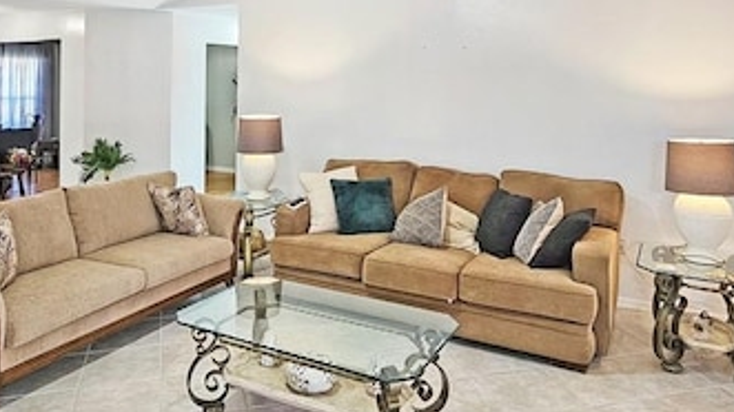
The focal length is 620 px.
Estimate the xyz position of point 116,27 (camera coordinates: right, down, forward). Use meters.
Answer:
(-2.58, -1.83, 6.17)

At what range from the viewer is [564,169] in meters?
4.66

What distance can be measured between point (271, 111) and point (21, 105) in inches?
171

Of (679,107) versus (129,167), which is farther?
(129,167)

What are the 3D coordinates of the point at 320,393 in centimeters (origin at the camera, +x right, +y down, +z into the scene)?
(-21, 80, 265)

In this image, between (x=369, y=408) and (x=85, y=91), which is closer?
(x=369, y=408)

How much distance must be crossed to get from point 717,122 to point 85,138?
18.8ft

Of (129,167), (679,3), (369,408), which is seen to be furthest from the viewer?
(129,167)

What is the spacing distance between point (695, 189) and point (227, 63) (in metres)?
8.71

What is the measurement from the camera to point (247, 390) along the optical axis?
2.78 meters

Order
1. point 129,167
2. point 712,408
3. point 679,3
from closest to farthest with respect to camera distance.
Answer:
point 712,408 < point 679,3 < point 129,167

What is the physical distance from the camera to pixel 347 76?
5326mm

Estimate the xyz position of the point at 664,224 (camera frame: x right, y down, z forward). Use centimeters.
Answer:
(206, 13, 445)

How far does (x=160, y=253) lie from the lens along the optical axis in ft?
12.9

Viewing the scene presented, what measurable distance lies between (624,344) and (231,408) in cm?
243

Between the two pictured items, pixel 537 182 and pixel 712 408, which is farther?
pixel 537 182

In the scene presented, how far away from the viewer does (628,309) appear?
181 inches

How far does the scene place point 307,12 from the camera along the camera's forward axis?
5424mm

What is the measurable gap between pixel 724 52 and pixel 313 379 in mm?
3460

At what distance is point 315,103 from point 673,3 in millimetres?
2816

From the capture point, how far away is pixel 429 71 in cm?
502

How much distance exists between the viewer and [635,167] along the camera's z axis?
4.47 meters

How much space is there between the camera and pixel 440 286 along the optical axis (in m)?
3.76
